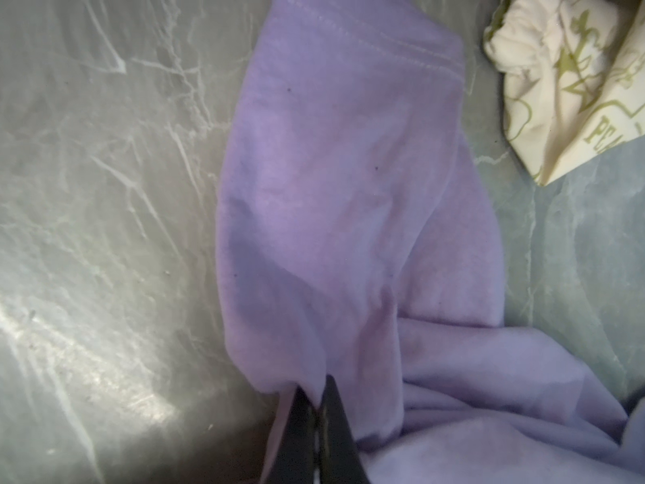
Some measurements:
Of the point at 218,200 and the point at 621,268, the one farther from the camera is the point at 621,268.
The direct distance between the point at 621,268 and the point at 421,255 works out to 0.195 metres.
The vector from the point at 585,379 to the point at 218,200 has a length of 0.241 metres.
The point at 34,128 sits 0.079 metres from the camera.
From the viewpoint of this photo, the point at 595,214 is 0.186 metres away.
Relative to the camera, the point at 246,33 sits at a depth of 0.096 metres.
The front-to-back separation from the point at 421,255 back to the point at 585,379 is 0.053 metres.
